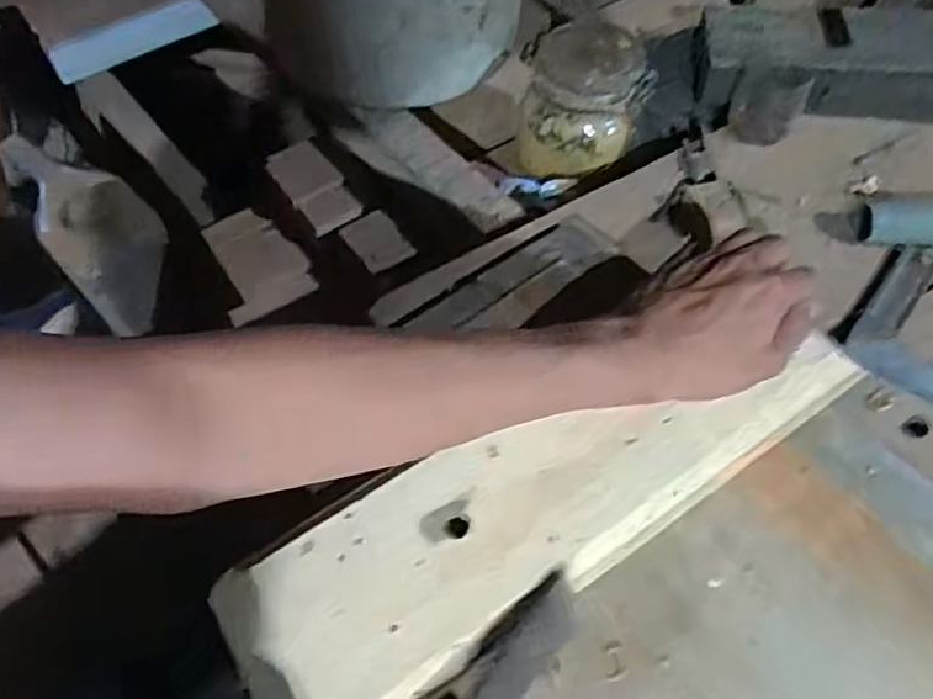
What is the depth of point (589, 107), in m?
0.645
